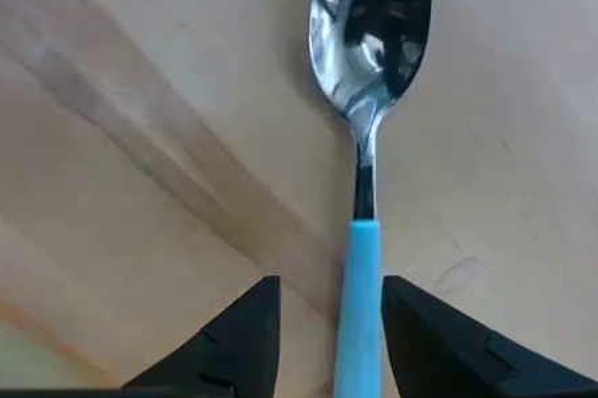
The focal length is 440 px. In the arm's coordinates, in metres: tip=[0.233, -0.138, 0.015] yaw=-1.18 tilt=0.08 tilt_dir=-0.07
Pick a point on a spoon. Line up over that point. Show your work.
Spoon: at (365, 147)
Spot straight below the gripper: (335, 268)
Offset right in the image: about 0.006 m
Offset up in the image: about 0.036 m
Image right, in the arm's axes = (cos(yaw), sin(yaw)) = (cos(-1.18), sin(-1.18)) = (0.381, -0.925)
Image up, in the arm's axes = (-sin(yaw), cos(yaw)) = (0.925, 0.381)
Move = offset right * image right + offset up * image up = 0.006 * (0.381, -0.925) + 0.036 * (0.925, 0.381) = (0.036, 0.008) m
Target = tip + move = (0.233, -0.138) + (0.036, 0.008) = (0.269, -0.130) m
Distance to move = sqrt(0.036^2 + 0.008^2) = 0.037 m
Already lined up (within 0.02 m)? 0.037 >= 0.02, so no
